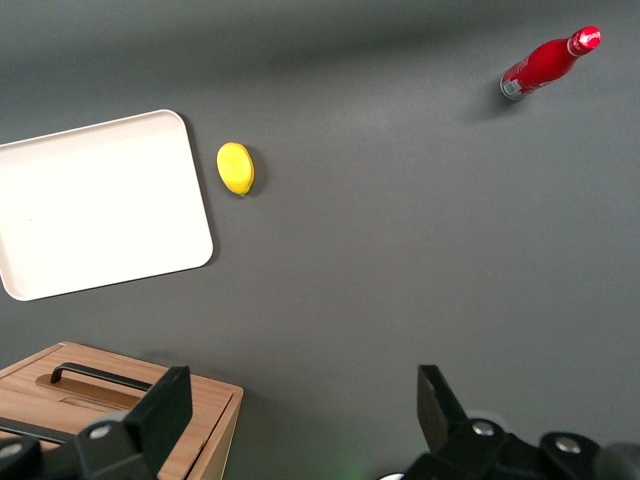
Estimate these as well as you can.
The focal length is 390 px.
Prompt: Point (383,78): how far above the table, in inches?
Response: 0.0 in

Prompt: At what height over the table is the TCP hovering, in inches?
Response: 20.2 in

